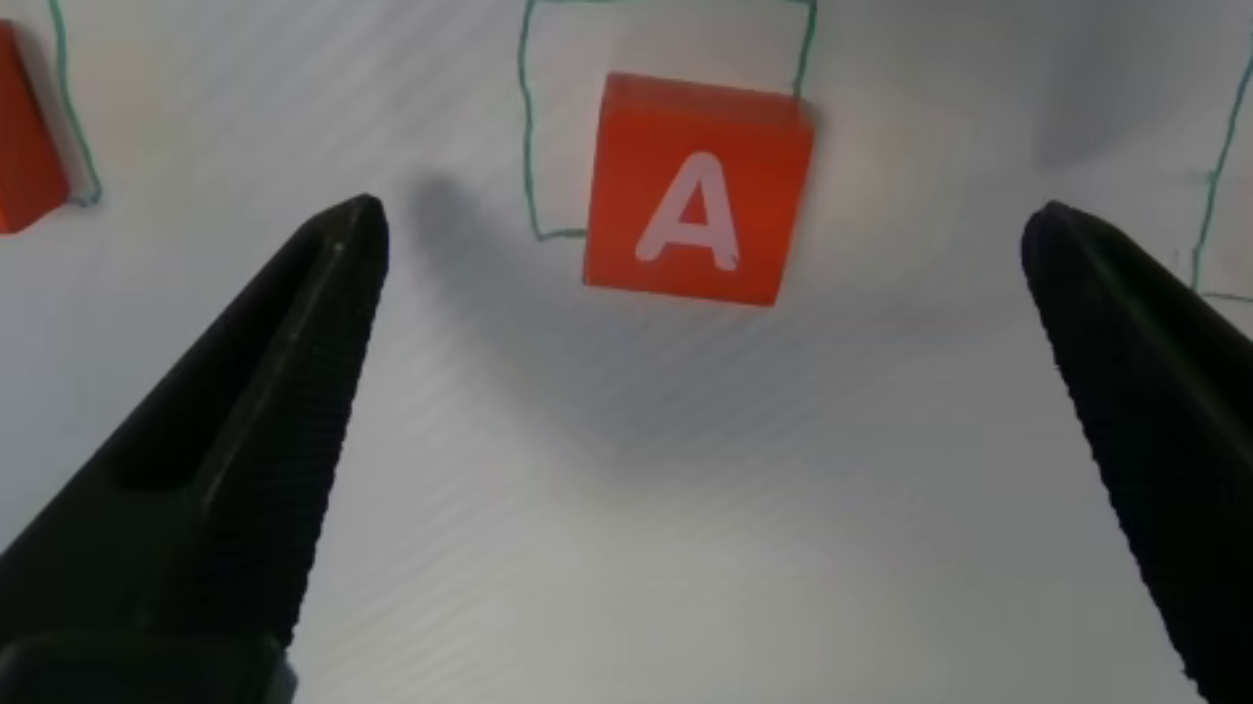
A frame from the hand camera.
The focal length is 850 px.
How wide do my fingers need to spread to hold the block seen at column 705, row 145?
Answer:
I'd say 2.9 centimeters.
